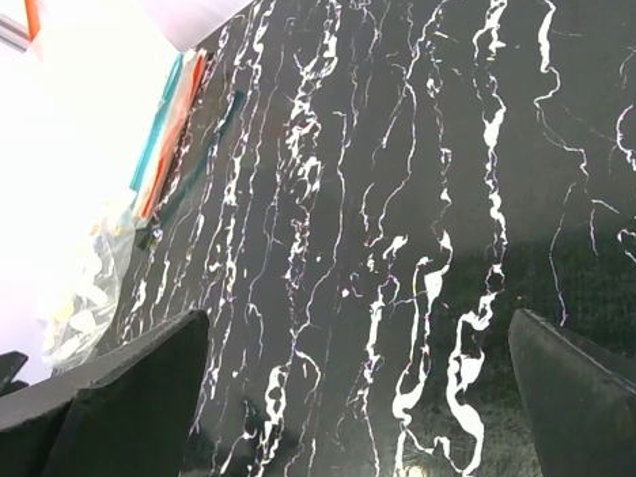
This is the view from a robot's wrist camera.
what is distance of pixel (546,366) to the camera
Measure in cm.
About 11.6 centimeters.

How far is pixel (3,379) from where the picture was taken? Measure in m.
0.473 meters, roughly.

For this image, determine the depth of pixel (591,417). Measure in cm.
Around 9.2 centimeters.

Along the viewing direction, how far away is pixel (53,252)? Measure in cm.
87.4 centimeters or so.

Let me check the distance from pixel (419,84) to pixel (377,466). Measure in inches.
roughly 11.1 inches

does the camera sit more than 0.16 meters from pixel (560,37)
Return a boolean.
true

